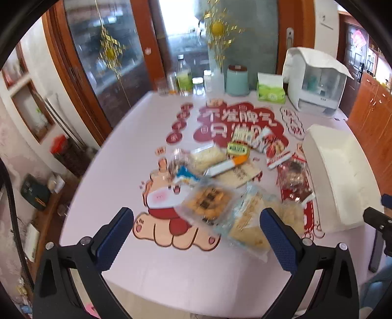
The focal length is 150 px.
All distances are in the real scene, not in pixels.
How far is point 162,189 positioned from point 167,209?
6.1 cm

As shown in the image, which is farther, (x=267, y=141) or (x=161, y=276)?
(x=267, y=141)

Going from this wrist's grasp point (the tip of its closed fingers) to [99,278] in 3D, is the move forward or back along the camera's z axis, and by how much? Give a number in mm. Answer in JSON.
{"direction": "back", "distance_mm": 90}

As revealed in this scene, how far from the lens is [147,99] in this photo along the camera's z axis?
2.410 feet

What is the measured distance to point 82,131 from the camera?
1.13m

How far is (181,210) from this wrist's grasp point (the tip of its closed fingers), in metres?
0.18

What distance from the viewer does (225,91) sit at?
664mm

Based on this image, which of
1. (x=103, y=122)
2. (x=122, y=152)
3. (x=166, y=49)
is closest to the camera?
(x=122, y=152)

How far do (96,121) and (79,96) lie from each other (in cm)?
29.8

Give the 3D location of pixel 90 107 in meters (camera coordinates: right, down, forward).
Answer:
(-0.874, -0.487, 0.959)

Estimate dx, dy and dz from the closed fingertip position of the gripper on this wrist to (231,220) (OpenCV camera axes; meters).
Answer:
(0.071, 0.071, 0.145)

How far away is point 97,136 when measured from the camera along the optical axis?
117.7 cm

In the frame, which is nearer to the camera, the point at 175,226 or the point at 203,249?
the point at 203,249

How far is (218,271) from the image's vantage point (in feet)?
0.81

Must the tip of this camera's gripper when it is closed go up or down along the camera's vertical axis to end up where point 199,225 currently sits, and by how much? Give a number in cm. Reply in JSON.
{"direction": "down", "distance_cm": 8.2}

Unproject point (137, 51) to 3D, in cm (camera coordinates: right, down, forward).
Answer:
(-32.4, -65.3, 63.5)

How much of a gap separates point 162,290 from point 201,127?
1.639 feet

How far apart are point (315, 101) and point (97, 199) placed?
894 millimetres

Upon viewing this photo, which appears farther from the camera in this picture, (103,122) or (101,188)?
(103,122)

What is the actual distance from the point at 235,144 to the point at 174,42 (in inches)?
24.21

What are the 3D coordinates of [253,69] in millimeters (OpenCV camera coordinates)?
(299, -494, 613)

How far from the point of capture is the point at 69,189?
97.2cm

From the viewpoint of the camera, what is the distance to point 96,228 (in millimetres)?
326

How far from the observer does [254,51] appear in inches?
20.91

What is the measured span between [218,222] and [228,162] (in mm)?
149

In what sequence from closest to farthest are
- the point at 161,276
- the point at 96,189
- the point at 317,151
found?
the point at 161,276 → the point at 317,151 → the point at 96,189

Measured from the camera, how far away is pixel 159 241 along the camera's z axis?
300mm
